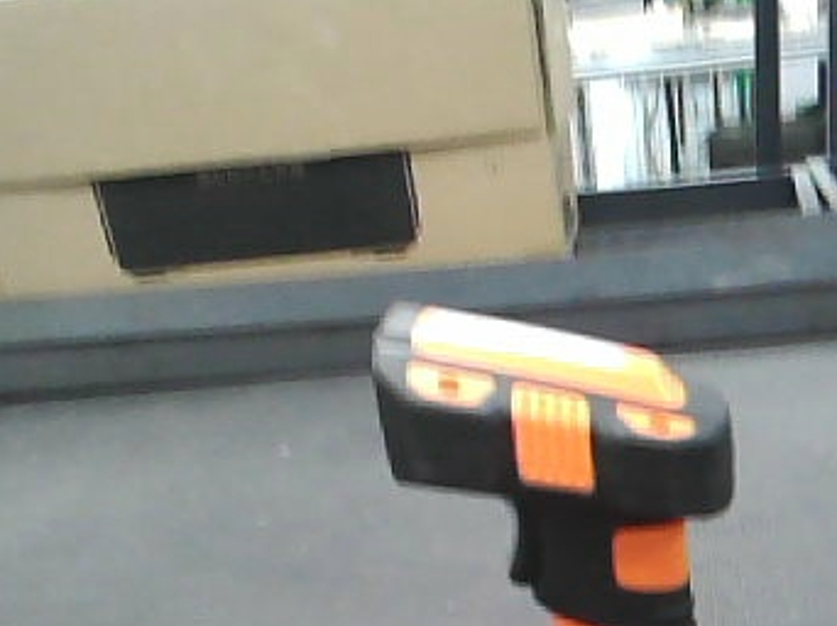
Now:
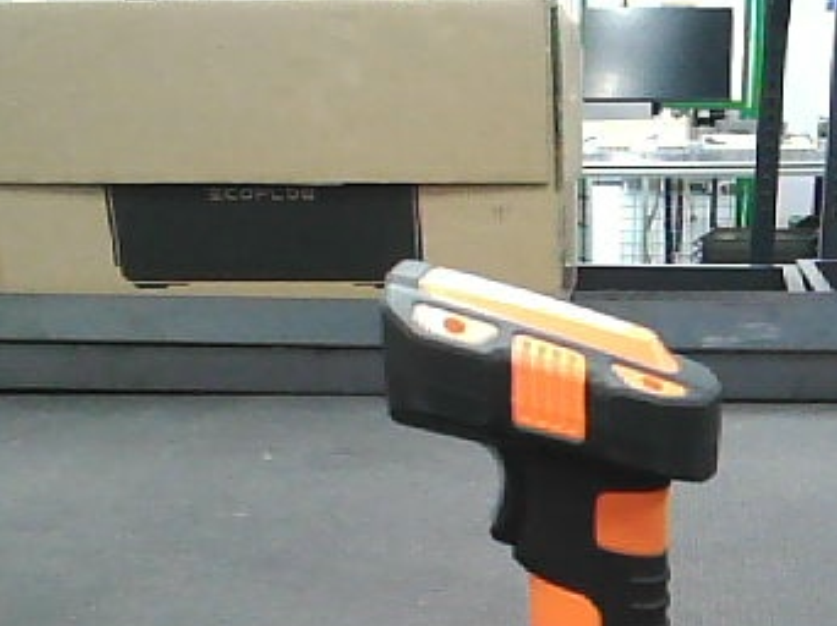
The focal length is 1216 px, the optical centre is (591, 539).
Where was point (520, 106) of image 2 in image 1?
[503, 56]
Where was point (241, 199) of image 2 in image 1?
[229, 180]
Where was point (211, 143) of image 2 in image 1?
[193, 126]
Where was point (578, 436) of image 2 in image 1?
[588, 488]
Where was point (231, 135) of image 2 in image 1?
[212, 117]
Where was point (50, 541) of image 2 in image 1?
[78, 567]
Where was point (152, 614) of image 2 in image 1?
out of view
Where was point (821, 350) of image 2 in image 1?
[836, 282]
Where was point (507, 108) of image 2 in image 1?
[491, 60]
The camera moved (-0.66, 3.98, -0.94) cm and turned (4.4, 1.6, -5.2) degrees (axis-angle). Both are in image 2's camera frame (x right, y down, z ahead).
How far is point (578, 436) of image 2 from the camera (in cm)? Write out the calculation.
Same point in image 1: (588, 488)
Lens distortion: small
Corrected for the turn = (588, 488) rotated by (-4.4, -1.6, 5.2) degrees = (554, 580)
Shift in y = 580 − 436 = 144 px
Pixels from centre = 580 − 539 = 41 px
Depth = (focal length × move down − pixels from centre × move ahead) / shift = (1216 × 3.98 − 41 × (-0.94)) / 144 = (4839.68 − (-38.54)) / 144 = 4878.22 / 144 = 33.9 cm
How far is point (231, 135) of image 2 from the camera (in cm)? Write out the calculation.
Same point in image 1: (212, 117)
Lens distortion: small
Corrected for the turn = (212, 117) rotated by (-4.4, -1.6, 5.2) degrees = (219, 183)
Shift in y = 183 − 135 = 48 px
Pixels from centre = 183 − 539 = -356 px
Depth = (focal length × move down − pixels from centre × move ahead) / shift = (1216 × 3.98 − (-356) × (-0.94)) / 48 = (4839.68 − 334.64) / 48 = 4505.04 / 48 = 93.9 cm
